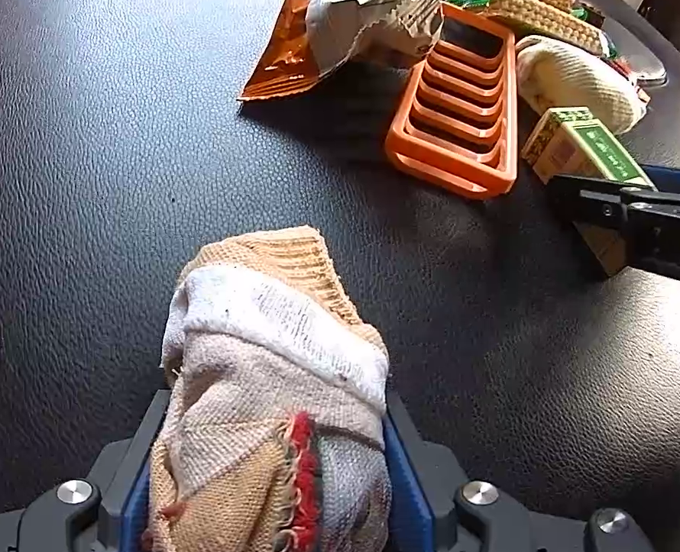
From this vantage point, how far off is pixel (431,302)? Measure in millimetres. 157
Say which is nearer to the lens: pixel (372,9) or pixel (215,74). pixel (372,9)
From the camera, how far is pixel (325,11)? Measure in millimetres. 164
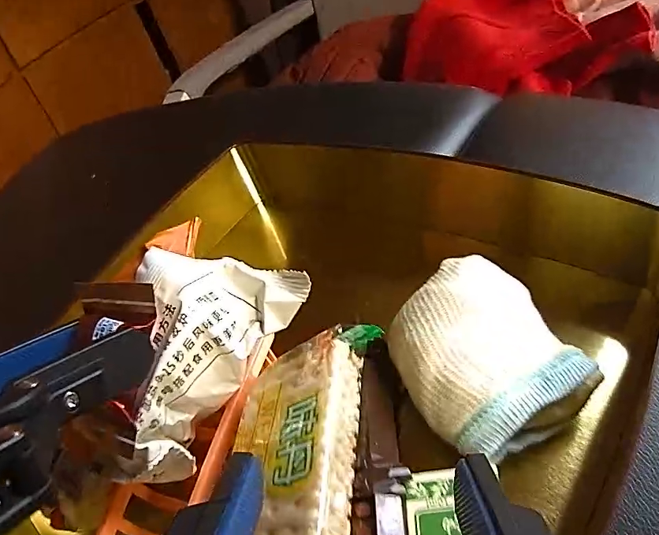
From this vantage point, how far off is pixel (224,425)? Measure in millimetres. 166
Say which is nearer to the lens: pixel (580,331) or pixel (587,124). pixel (580,331)
From the camera, how far is pixel (344,131)? Measure in millimetres. 414
